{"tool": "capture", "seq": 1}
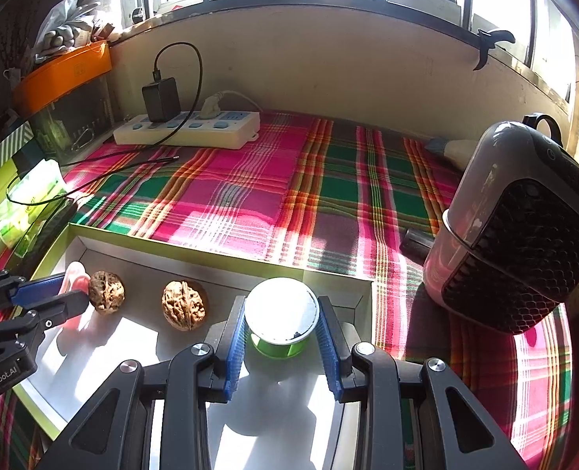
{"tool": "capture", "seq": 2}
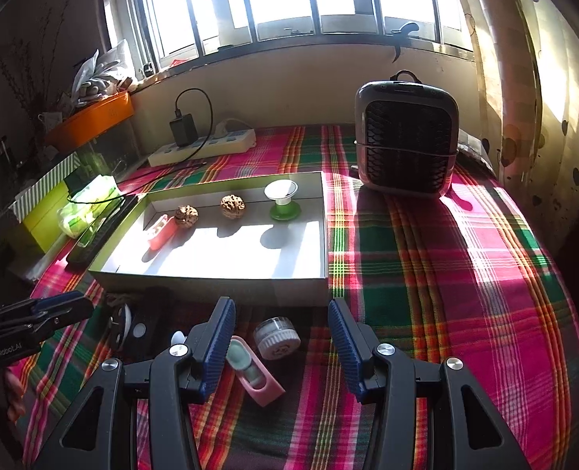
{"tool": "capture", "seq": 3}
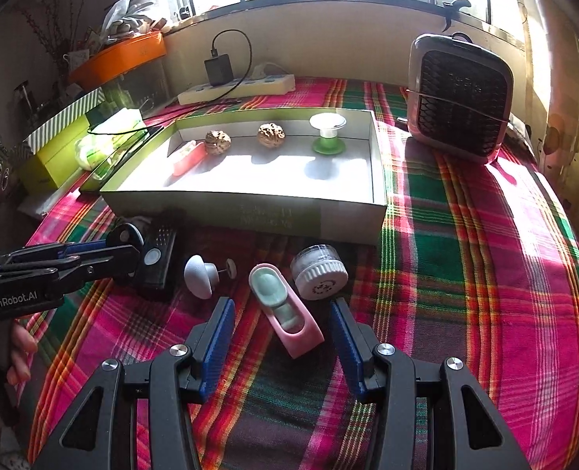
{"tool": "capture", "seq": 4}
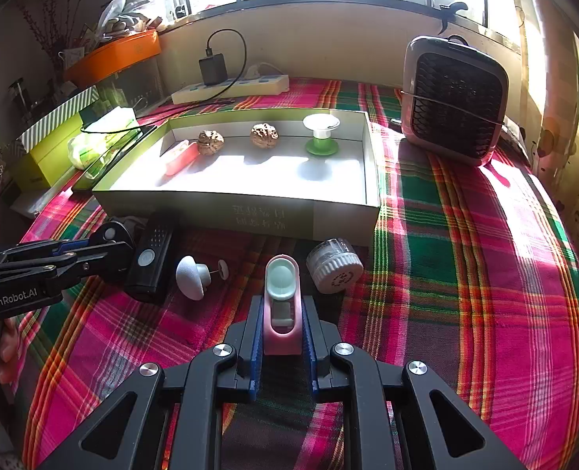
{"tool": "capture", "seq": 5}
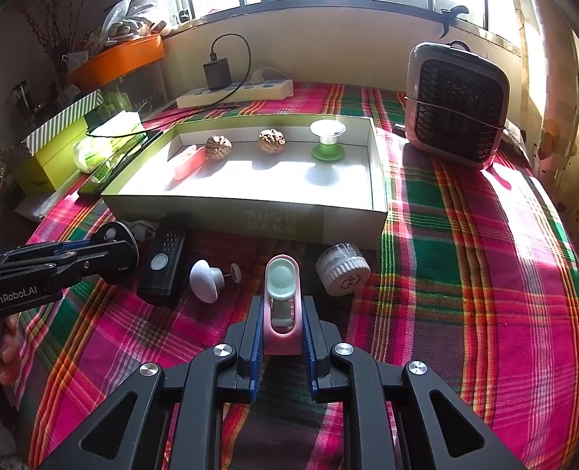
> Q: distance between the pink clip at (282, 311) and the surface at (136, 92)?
roughly 63.1 cm
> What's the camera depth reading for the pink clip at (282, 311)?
roughly 10.8 cm
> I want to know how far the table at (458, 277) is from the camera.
roughly 13.5 cm
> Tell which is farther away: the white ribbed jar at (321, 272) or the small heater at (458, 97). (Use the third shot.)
the small heater
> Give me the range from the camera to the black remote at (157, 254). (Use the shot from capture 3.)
roughly 13.7 cm
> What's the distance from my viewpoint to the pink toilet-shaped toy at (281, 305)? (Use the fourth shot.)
roughly 11.0 cm
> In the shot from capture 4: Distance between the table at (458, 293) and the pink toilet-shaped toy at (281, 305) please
roughly 11.3 cm
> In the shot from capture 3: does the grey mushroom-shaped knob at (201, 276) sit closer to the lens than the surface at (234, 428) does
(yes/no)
no
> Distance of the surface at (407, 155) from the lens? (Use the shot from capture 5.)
roughly 23.9 cm
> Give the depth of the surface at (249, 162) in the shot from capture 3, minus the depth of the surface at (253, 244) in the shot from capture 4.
6.8 cm
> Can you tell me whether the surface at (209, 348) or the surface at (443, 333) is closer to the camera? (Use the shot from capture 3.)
the surface at (209, 348)
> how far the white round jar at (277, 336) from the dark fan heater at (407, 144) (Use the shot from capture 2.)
roughly 22.0 cm
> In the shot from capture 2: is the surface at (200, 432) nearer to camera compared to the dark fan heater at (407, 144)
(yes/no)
yes
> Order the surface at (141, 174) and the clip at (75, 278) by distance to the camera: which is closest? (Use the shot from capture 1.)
the clip at (75, 278)
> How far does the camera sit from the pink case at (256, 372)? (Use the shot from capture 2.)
roughly 12.9 cm
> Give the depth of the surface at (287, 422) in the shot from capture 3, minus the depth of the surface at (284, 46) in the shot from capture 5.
-33.4 cm
